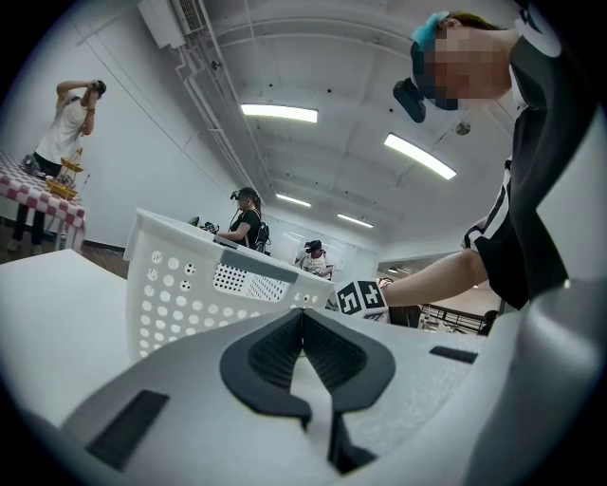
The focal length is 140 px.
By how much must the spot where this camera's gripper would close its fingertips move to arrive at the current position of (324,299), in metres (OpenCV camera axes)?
(0.025, 0.038, 0.097)

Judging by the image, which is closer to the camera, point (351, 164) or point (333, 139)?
point (333, 139)

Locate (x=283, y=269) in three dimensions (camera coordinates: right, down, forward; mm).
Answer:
(-20, 30, 145)

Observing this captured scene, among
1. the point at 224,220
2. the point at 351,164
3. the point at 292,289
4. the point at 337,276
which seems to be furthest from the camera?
the point at 337,276

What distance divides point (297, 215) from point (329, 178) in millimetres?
2069

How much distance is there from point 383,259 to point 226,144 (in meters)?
6.117

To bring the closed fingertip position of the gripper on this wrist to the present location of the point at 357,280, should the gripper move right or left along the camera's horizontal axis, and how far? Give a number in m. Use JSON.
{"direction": "right", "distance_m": 0.090}

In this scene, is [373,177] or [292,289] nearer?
[292,289]

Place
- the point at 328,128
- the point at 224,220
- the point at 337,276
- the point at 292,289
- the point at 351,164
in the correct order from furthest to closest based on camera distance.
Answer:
1. the point at 337,276
2. the point at 224,220
3. the point at 351,164
4. the point at 328,128
5. the point at 292,289

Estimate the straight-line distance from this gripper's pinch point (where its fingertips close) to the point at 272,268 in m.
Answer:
0.054

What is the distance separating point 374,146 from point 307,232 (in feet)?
12.320

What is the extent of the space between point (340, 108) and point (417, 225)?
391.6 centimetres

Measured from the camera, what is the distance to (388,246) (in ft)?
16.614

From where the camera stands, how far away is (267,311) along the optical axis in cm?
15.5

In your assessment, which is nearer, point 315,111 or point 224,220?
point 315,111

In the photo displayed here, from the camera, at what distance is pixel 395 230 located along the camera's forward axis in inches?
193.60

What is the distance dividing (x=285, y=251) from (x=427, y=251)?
183.08 inches

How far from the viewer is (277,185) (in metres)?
5.650

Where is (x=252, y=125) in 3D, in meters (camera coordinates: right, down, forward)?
(-1.272, -2.903, 2.961)

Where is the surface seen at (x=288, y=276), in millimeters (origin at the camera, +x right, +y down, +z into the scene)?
(-15, 40, 152)

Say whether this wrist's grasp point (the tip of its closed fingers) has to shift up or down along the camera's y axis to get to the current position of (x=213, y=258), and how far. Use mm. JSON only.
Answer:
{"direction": "up", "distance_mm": 37}

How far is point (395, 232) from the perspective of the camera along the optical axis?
4.941 metres

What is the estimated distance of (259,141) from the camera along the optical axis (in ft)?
11.587

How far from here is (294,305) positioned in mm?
175

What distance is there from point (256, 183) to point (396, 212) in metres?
5.211

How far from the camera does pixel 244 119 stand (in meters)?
1.999

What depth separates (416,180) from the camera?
9.341 feet
